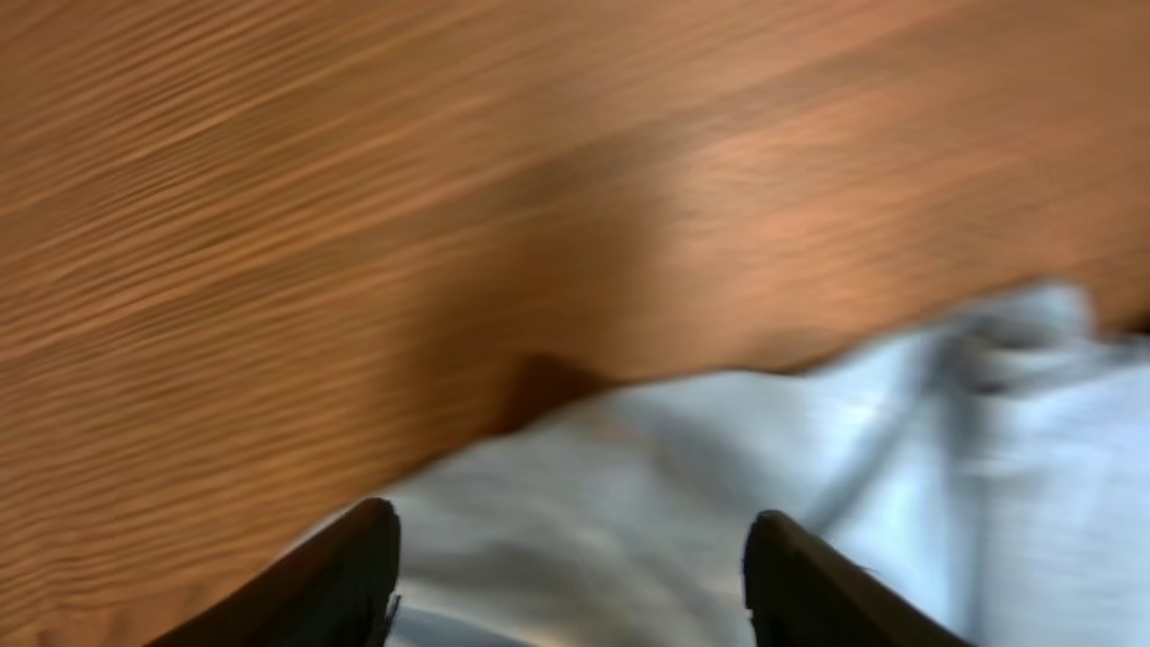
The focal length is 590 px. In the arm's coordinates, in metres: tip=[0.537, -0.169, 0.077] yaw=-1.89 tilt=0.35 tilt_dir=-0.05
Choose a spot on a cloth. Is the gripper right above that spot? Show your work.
Cloth: at (947, 450)
Going straight down, the gripper lands at: (598, 407)
Offset right in the image ≈ 0.099 m
Offset up in the image ≈ -0.008 m
Image right, in the arm's axes = (cos(yaw), sin(yaw)) = (cos(-1.89), sin(-1.89)) = (-0.314, -0.949)
Image up, in the arm's axes = (-sin(yaw), cos(yaw)) = (0.949, -0.314)
Move = offset right * image right + offset up * image up = 0.099 * (-0.314, -0.949) + (-0.008) * (0.949, -0.314) = (-0.039, -0.091) m
Target = tip + move = (0.537, -0.169) + (-0.039, -0.091) = (0.498, -0.260) m
Length of the move = sqrt((-0.039)^2 + (-0.091)^2) = 0.099 m
Lined up (within 0.02 m)? 0.099 >= 0.02, so no
